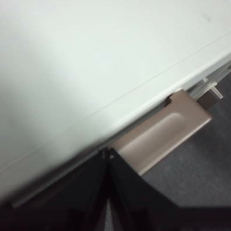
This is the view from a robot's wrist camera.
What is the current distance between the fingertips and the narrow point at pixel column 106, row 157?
7 millimeters.
